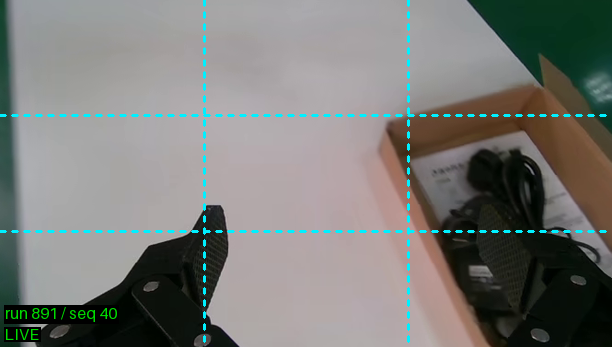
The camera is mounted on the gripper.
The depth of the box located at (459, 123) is 0.43 meters.
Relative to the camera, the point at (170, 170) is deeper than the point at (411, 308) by 0.07 meters.
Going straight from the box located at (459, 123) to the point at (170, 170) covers 0.31 meters.
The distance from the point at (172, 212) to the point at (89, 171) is 0.10 meters.
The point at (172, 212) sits 0.40 meters from the camera.
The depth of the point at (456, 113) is 0.41 meters.
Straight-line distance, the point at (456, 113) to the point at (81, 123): 0.40 meters.
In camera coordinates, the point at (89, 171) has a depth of 0.42 meters.
